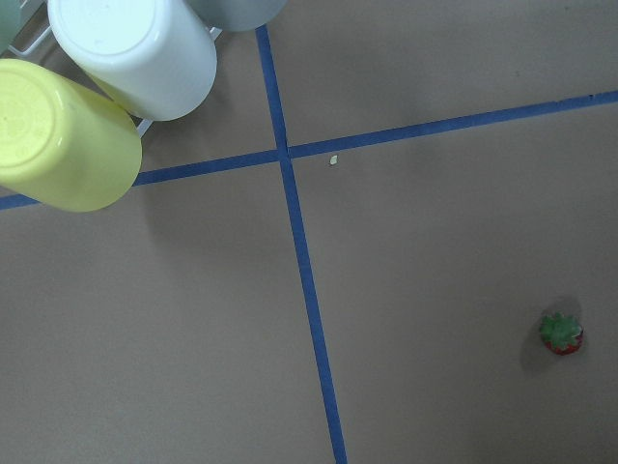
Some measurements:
Prompt: Next, the distance between point (x=5, y=342) and point (x=312, y=174). In centimeters, please.
Response: From point (x=5, y=342) to point (x=312, y=174) it is 27.6 cm.

Prompt: Which is the more faraway one, point (x=193, y=361) or point (x=184, y=52)?
Response: Of point (x=193, y=361) and point (x=184, y=52), the more distant from the viewpoint is point (x=193, y=361).

Prompt: Checking: how far is point (x=264, y=225) from my camera right now (centimeters)?
Response: The camera is separated from point (x=264, y=225) by 36.2 cm.

